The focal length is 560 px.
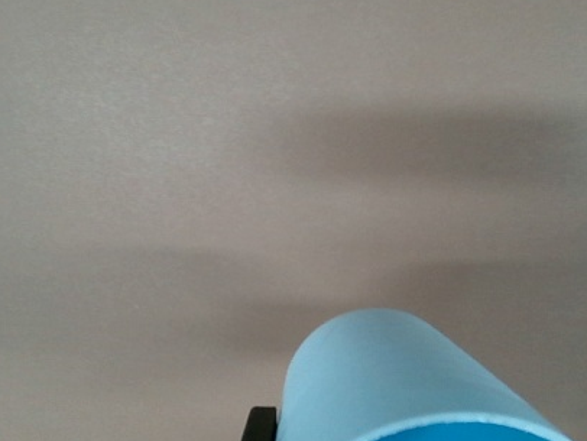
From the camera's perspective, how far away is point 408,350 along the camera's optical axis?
0.485ft

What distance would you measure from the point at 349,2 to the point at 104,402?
22.5 cm

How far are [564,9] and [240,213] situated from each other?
0.167 meters

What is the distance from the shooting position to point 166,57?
25.5 cm

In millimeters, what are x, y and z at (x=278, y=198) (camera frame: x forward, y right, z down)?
(260, -7, -10)

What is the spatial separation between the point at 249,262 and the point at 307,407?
0.135 m

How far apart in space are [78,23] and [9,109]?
51 millimetres

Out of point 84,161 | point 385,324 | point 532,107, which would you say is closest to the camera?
point 385,324

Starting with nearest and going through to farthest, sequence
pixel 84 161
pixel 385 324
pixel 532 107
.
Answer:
pixel 385 324 → pixel 532 107 → pixel 84 161

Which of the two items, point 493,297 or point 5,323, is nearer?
point 493,297

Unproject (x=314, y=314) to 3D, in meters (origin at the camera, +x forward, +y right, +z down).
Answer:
(0.267, 0.010, 0.045)

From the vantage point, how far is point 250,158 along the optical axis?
258 mm

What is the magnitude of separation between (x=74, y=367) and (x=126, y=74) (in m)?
0.146

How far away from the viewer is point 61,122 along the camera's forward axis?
0.263 metres

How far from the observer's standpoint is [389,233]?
25.8cm

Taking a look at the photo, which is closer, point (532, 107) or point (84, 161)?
point (532, 107)

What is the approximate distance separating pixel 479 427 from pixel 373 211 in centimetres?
10.9

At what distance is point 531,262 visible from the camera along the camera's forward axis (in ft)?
0.836

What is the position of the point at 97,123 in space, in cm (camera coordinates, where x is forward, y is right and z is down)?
(26.2, -8.9, -4.4)

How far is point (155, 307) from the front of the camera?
0.895ft

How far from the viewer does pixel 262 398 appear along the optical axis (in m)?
0.275

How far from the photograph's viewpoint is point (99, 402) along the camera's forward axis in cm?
28.3
